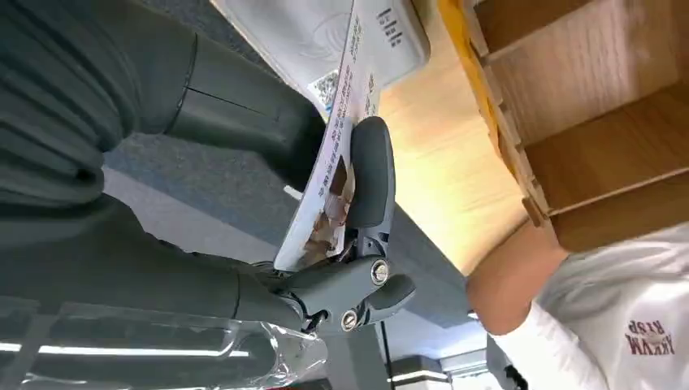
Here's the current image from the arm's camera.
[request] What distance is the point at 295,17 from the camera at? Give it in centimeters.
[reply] 19.5 centimeters.
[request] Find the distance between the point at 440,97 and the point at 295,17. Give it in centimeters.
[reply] 14.6 centimeters.
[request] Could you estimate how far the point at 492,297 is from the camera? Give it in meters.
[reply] 0.546 meters.
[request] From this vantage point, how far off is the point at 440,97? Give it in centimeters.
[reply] 29.3 centimeters.
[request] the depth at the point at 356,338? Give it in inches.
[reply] 44.5 inches.
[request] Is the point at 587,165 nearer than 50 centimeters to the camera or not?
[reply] Yes.
